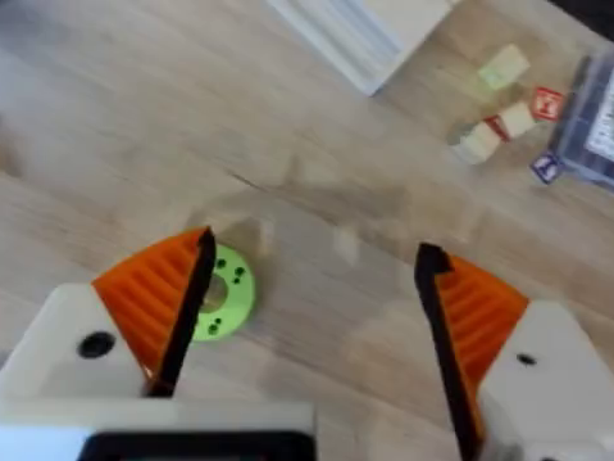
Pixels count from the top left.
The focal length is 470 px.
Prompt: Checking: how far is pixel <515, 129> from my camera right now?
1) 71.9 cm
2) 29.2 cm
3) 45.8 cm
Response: 3)

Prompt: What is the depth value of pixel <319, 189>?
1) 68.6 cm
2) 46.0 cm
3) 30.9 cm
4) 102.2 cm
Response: 2)

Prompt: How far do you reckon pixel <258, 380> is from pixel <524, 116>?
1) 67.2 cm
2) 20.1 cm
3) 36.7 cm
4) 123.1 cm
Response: 3)

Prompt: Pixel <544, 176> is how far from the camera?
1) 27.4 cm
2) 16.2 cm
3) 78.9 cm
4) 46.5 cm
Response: 4)

